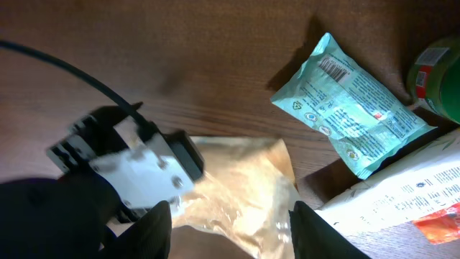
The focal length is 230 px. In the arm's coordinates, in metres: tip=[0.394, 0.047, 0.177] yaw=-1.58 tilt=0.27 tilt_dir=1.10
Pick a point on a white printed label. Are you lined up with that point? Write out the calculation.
White printed label: pixel (430, 57)
Spot straight below the gripper: (268, 111)
Error right in the picture ~ 0.127 m
Error up in the picture ~ 0.062 m
Picture right, in the arm's axes = (cos(yaw), sin(yaw)) = (cos(-1.58), sin(-1.58)) = (-0.009, -1.000)
Picture up, in the arm's axes = (-sin(yaw), cos(yaw)) = (1.000, -0.009)
Move = error right * picture right + error up * picture up = 0.127 * (-0.009, -1.000) + 0.062 * (1.000, -0.009) = (0.061, -0.128) m
Goal = tip + move = (0.394, 0.047) + (0.061, -0.128) = (0.455, -0.081) m
Distance to move = sqrt(0.061**2 + (-0.128)**2) = 0.142 m
Lined up (within 0.02 m)? 0.142 >= 0.02, so no
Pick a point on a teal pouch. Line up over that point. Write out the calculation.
Teal pouch: pixel (333, 96)
Spot straight below the gripper: (268, 111)
Error right in the picture ~ 0.060 m
Error up in the picture ~ 0.028 m
Picture right, in the arm's axes = (cos(yaw), sin(yaw)) = (cos(-1.58), sin(-1.58)) = (-0.009, -1.000)
Picture up, in the arm's axes = (-sin(yaw), cos(yaw)) = (1.000, -0.009)
Move = error right * picture right + error up * picture up = 0.060 * (-0.009, -1.000) + 0.028 * (1.000, -0.009) = (0.027, -0.060) m
Goal = tip + move = (0.394, 0.047) + (0.027, -0.060) = (0.421, -0.013) m
Distance to move = sqrt(0.027**2 + (-0.060)**2) = 0.066 m
Lined up before moving (within 0.02 m)? 0.066 >= 0.02, so no
